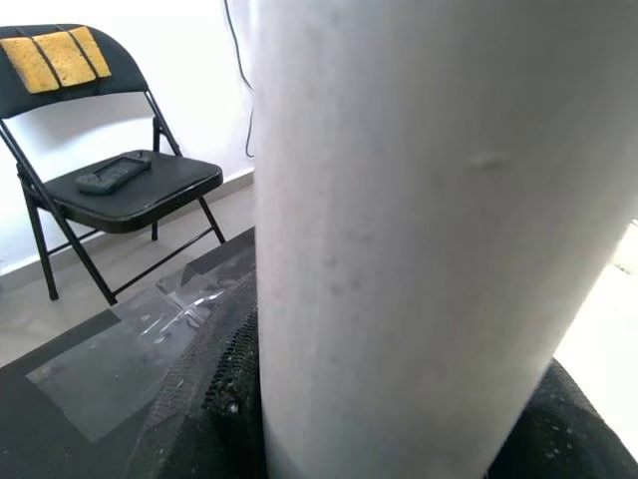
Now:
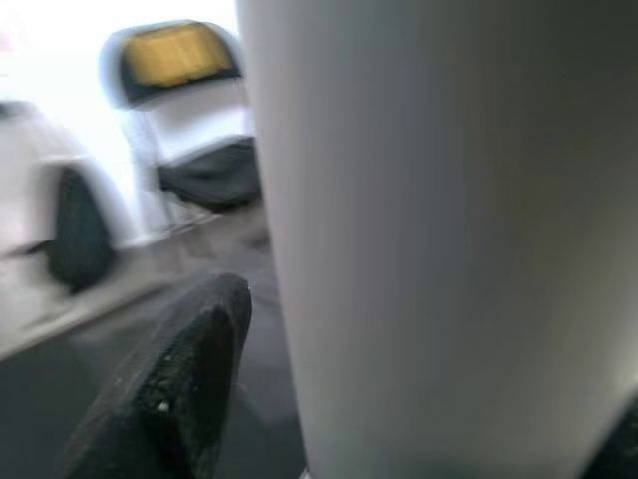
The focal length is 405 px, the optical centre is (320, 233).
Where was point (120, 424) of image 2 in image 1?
on the gripper
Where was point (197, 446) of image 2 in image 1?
on the gripper
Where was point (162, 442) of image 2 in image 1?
on the gripper
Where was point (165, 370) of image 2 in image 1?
on the gripper
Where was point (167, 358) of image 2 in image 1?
on the gripper
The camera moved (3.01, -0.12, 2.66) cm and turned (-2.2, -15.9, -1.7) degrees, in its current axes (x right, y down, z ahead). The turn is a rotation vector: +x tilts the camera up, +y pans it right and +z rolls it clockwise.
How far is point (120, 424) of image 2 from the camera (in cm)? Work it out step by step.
In image 1: it moves with the camera, so can't triangulate
Estimated depth ≈ 5.6 cm
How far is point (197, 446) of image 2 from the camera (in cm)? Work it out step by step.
In image 1: it moves with the camera, so can't triangulate
Estimated depth ≈ 6.6 cm
